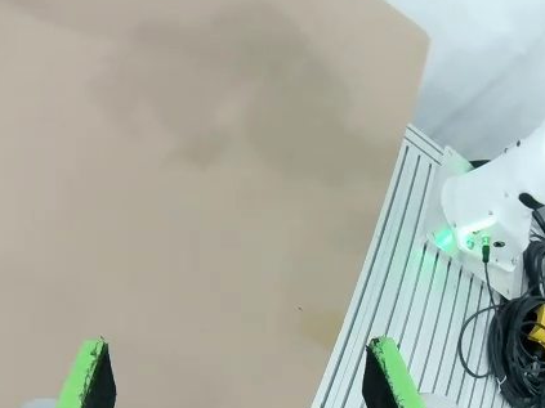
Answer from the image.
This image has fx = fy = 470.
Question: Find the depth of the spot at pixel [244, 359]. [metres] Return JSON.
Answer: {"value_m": 0.424}

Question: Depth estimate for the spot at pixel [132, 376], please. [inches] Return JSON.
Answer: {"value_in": 14.6}

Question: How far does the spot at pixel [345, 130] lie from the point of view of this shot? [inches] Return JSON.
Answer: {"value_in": 24.2}

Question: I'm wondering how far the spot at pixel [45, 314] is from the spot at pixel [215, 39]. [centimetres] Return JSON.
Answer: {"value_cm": 39.6}

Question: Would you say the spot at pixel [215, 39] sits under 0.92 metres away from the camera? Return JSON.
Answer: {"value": true}

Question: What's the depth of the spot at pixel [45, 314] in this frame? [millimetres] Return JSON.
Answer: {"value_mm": 360}

